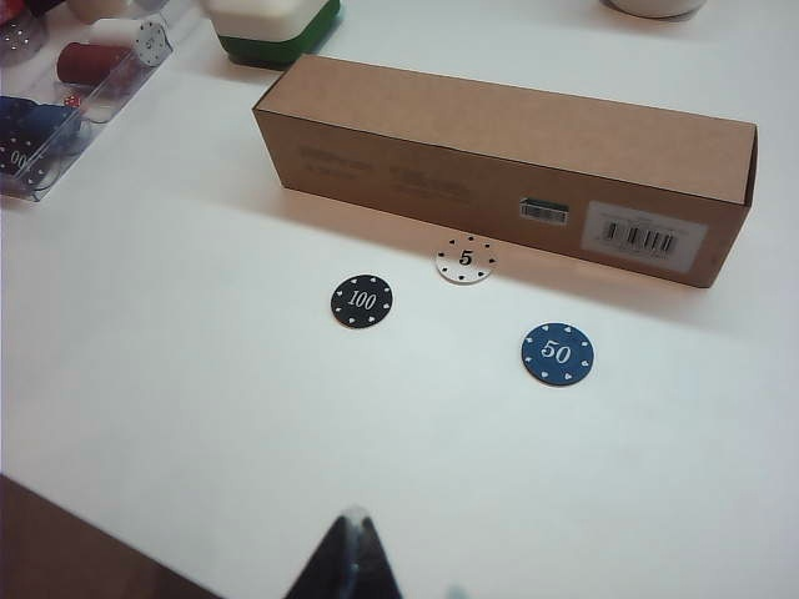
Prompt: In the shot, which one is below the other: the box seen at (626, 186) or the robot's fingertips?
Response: the robot's fingertips

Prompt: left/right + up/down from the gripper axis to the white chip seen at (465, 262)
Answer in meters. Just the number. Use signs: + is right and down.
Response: (0.040, 0.086)

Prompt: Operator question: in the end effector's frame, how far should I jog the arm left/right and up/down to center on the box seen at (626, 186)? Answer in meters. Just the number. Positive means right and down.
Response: (0.117, 0.023)

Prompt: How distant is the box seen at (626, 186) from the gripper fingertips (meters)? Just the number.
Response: 0.251

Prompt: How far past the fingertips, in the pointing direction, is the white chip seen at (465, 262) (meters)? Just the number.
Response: 0.254

